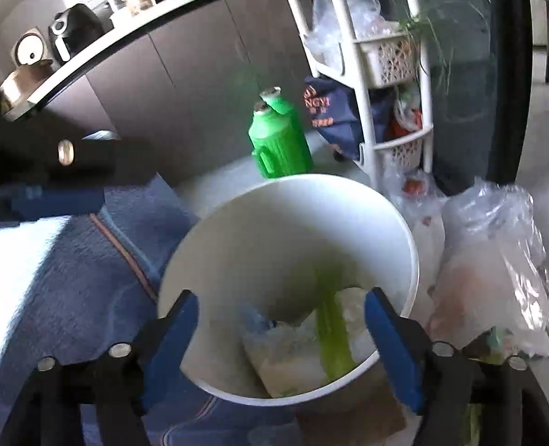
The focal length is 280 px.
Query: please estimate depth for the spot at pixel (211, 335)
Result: 25.0 centimeters
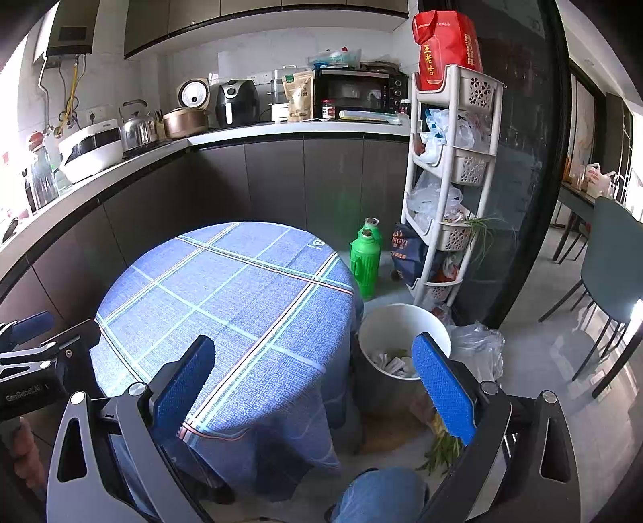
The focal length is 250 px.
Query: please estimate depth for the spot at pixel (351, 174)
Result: 119.8 centimeters
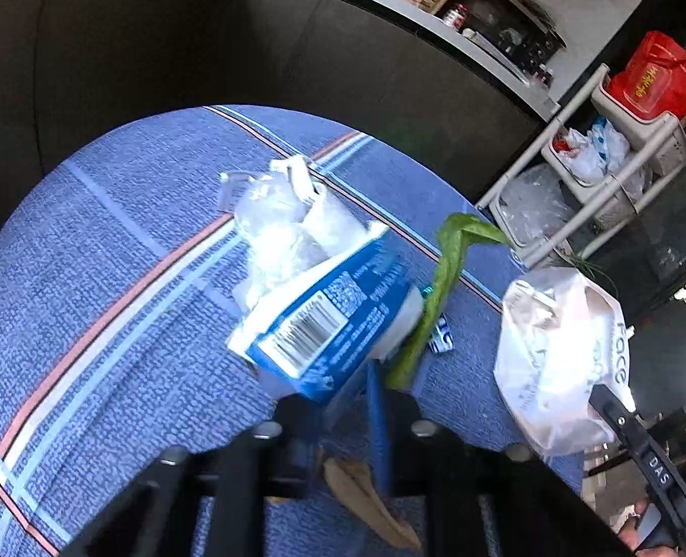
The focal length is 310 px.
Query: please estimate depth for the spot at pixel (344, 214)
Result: 15.6 centimeters
